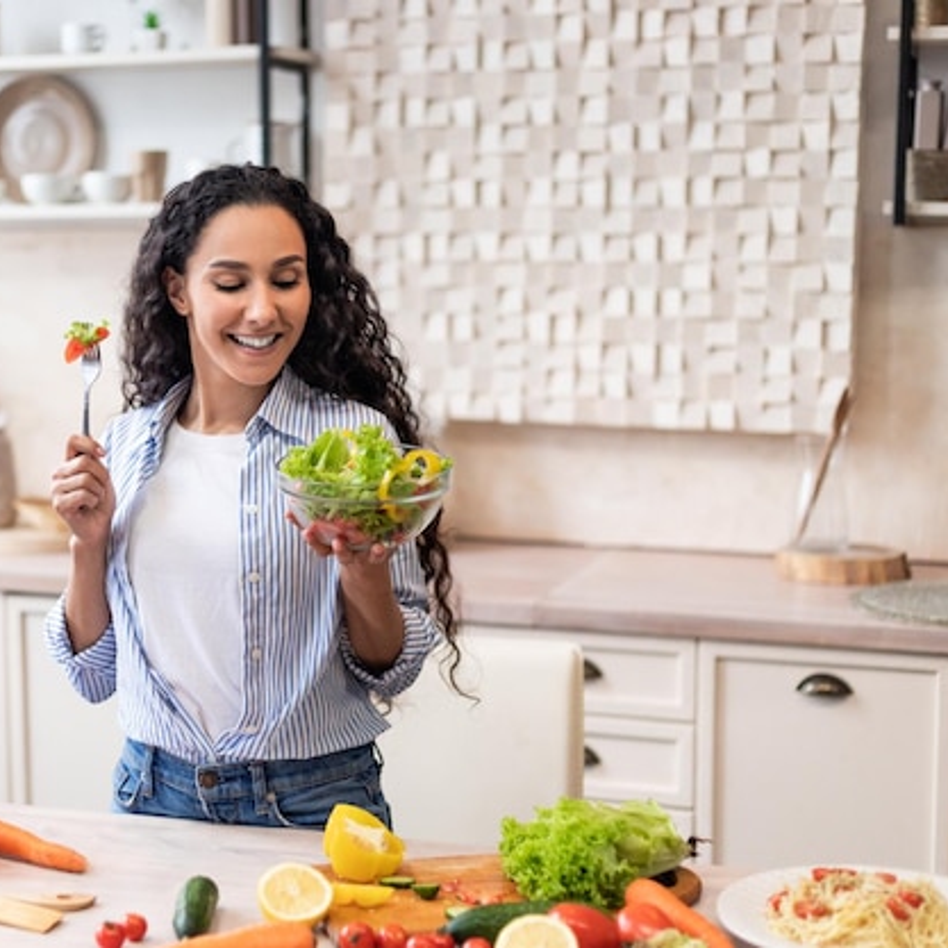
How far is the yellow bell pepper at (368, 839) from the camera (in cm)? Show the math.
Edges: (323, 845), (404, 845)
True span across the view ≈ 8.5 cm
Span in pixels = 404 - 323 = 81 px
Focal length ≈ 1910 px
Distance = focal length × true span / span in pixels = 1910 × 8.5 / 81 = 200.4 cm
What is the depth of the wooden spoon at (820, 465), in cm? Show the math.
Edges: (850, 387), (797, 545)
True span across the view ≈ 32.2 cm
Span in pixels = √((850 - 797)² + (545 - 387)²) = 167 px
Distance = focal length × true span / span in pixels = 1910 × 32.2 / 167 = 368.3 cm
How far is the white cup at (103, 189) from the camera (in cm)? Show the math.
Edges: (80, 187), (132, 187)
True span across the view ≈ 11.2 cm
Span in pixels = 132 - 80 = 52 px
Distance = focal length × true span / span in pixels = 1910 × 11.2 / 52 = 411.4 cm
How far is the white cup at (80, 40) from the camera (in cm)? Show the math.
Edges: (60, 37), (105, 37)
True span across the view ≈ 9.8 cm
Span in pixels = 105 - 60 = 45 px
Distance = focal length × true span / span in pixels = 1910 × 9.8 / 45 = 416.0 cm
